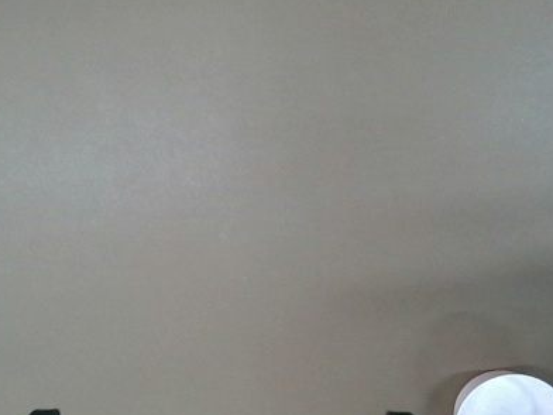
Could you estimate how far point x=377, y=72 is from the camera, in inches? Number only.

23.3

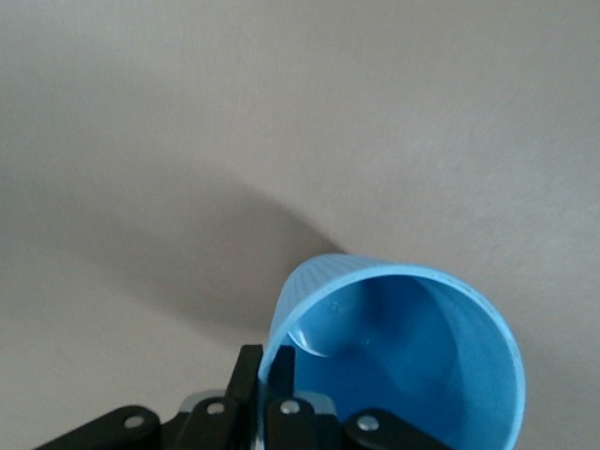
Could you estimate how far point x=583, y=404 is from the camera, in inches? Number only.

10.8

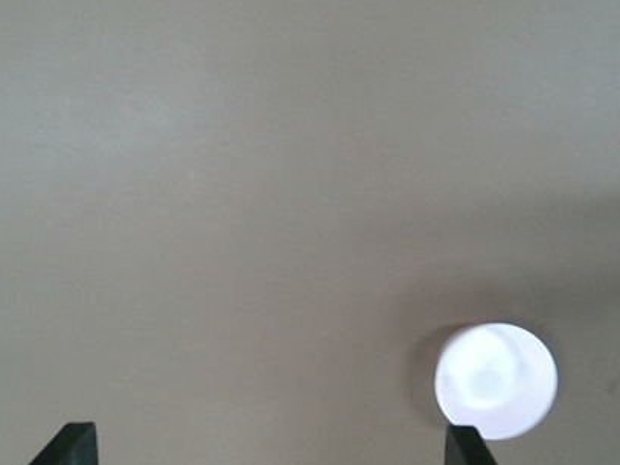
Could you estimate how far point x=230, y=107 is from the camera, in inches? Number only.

23.3

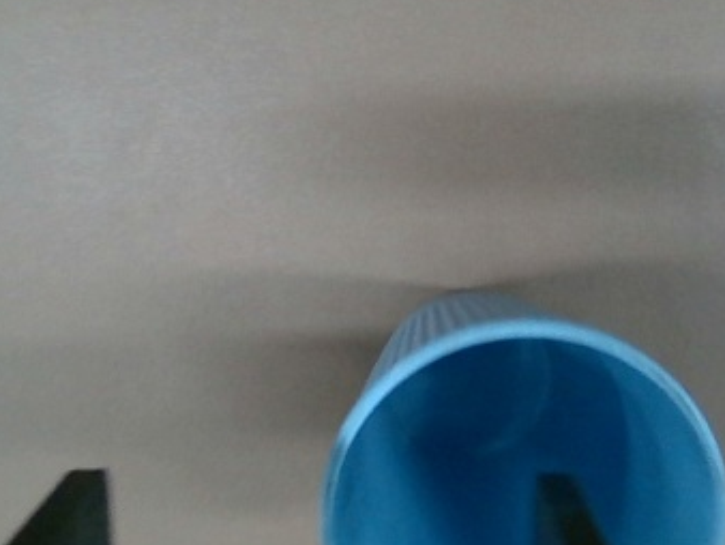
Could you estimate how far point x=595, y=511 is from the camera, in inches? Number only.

8.5

